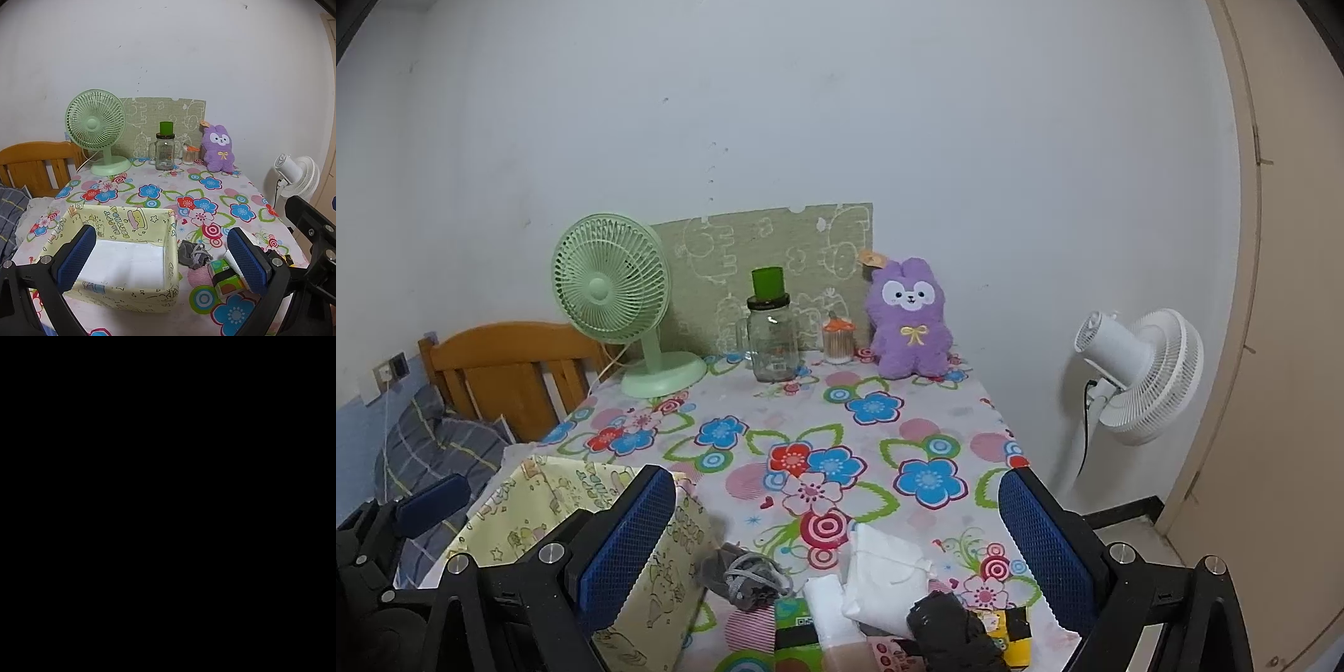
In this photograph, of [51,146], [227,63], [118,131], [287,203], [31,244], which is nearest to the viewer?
[287,203]

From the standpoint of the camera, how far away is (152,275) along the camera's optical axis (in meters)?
0.23

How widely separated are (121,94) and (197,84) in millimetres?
342

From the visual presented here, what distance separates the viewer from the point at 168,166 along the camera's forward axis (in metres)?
0.63

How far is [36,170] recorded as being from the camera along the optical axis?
699 millimetres

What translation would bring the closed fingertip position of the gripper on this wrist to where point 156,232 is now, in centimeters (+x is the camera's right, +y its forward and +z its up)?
(-1.5, 15.1, -7.6)

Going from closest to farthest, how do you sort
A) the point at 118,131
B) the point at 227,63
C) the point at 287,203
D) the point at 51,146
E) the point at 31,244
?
1. the point at 287,203
2. the point at 31,244
3. the point at 118,131
4. the point at 227,63
5. the point at 51,146

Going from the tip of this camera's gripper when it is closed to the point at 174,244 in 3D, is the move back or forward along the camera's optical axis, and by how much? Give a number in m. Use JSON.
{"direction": "forward", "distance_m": 0.073}

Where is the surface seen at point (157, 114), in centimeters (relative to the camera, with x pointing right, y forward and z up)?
(-4.4, 68.5, 24.2)

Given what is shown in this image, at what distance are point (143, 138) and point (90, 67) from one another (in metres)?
0.44

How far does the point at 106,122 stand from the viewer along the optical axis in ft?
1.53

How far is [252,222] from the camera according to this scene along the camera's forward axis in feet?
1.21

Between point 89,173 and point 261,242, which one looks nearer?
point 261,242

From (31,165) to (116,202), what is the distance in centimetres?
71.2

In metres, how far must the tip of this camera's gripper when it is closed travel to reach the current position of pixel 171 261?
0.09

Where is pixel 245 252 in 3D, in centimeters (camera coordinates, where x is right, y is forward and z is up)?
(4.9, 7.9, -5.1)

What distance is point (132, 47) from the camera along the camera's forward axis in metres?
0.54

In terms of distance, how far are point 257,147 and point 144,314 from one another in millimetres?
871

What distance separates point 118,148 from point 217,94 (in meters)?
0.53

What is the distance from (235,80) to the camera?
0.63 meters

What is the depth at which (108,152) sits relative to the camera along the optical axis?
2.011ft

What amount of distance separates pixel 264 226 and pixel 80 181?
627 millimetres

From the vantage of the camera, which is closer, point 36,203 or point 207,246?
point 207,246

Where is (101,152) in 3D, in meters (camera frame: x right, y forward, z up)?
(-0.322, 0.728, 0.077)

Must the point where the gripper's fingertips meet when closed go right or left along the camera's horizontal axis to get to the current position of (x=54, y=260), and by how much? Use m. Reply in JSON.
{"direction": "left", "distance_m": 0.056}

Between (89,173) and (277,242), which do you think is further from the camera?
(89,173)

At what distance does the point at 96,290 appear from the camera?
0.416 ft
